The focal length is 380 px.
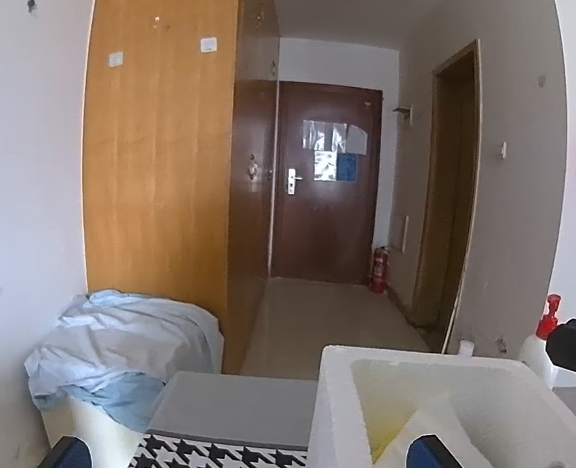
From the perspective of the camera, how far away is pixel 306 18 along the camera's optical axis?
3124 mm

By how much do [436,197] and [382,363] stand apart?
8.882ft

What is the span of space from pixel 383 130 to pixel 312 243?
1402 millimetres

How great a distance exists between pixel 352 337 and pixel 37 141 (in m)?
2.24

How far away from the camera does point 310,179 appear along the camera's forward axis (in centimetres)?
385.4

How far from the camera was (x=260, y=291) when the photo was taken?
9.256 feet

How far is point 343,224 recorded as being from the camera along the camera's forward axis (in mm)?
3906

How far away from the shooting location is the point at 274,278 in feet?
12.82

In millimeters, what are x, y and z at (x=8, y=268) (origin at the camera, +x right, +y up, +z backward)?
(-820, -56, -914)

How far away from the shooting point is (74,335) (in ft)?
3.58

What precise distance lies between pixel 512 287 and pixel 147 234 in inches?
62.74

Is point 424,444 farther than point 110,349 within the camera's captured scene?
No

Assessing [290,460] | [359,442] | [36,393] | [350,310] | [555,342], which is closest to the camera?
[555,342]

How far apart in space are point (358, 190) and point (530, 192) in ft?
7.96

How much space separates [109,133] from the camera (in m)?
1.33

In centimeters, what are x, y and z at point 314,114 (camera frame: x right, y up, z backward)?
(28.5, 122.4, -376.6)

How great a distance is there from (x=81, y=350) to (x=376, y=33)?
142.82 inches

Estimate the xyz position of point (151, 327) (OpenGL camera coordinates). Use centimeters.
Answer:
(-45.5, -30.0, -118.8)

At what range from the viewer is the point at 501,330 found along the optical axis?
158.6cm

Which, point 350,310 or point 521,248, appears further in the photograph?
point 350,310

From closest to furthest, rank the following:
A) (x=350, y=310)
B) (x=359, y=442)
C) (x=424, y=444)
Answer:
1. (x=424, y=444)
2. (x=359, y=442)
3. (x=350, y=310)

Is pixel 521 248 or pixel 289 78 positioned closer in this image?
pixel 521 248

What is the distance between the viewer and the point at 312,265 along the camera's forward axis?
155.79 inches
